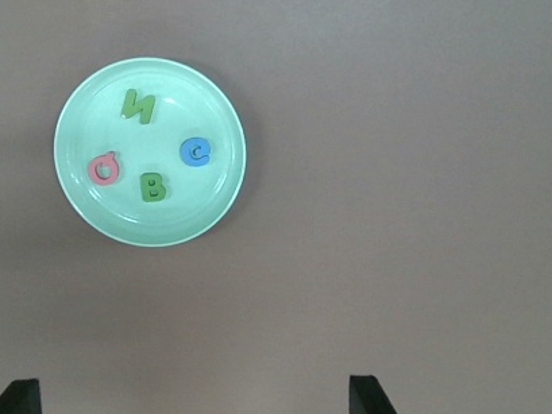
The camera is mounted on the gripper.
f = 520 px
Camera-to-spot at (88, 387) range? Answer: Its depth is about 0.627 m.
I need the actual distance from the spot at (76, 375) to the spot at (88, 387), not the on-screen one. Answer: Looks like 0.022 m.
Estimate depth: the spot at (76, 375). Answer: 0.621 m or so.
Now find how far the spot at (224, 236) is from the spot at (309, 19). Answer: Roughly 0.248 m in a straight line.
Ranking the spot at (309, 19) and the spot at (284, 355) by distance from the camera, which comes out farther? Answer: The spot at (284, 355), it's more distant.
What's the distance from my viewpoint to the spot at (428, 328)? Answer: Approximately 0.639 m.
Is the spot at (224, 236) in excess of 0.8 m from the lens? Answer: No.
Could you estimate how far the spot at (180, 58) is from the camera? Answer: 0.530 m from the camera.
